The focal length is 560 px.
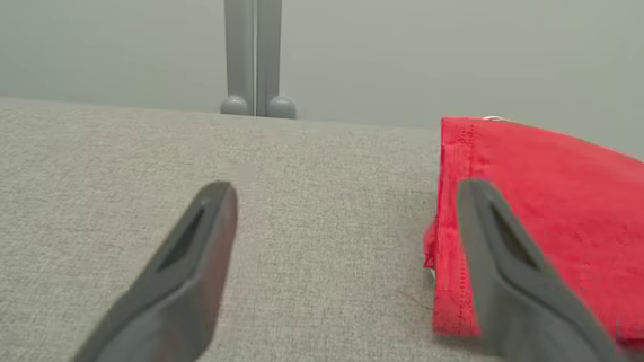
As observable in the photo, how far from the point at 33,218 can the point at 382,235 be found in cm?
20.1

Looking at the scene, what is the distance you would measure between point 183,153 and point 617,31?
2.013 feet

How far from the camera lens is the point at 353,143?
0.436 metres

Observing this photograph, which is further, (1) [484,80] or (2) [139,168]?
(1) [484,80]

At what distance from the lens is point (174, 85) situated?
30.81 inches

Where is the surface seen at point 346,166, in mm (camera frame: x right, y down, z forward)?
(18, -10, 398)

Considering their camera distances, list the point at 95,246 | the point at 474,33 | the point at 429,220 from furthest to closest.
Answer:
the point at 474,33
the point at 429,220
the point at 95,246

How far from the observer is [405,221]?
344mm

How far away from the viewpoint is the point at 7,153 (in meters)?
0.378

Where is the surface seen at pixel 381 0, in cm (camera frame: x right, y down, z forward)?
(7.8, -23.5, 71.4)

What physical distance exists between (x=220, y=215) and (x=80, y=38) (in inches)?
29.48

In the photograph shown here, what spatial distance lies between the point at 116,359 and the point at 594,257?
0.777 feet

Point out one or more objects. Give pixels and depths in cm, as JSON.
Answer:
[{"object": "garment", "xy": [643, 256], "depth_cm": 24.9}]

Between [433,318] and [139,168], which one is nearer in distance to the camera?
[433,318]

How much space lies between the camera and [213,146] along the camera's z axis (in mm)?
413

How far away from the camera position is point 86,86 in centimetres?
78.5

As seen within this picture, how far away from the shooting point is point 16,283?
27.5cm

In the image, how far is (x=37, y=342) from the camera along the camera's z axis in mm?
248
